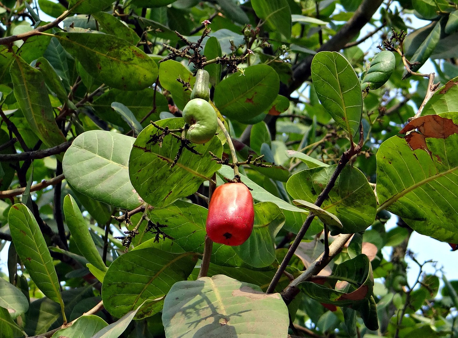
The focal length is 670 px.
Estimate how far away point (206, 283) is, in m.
0.612
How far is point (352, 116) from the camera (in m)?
0.603
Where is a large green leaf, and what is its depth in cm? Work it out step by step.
Position in the image: (34, 252)
Endpoints: (13, 205), (63, 312)
Span in pixels = √((63 - 13)² + (312 - 205)²) = 118 px
Actual span ≈ 12.0 cm
Distance from the camera = focal length × actual span / span in pixels = 670 × 12.0 / 118 = 68.1 cm
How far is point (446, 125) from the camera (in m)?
0.593
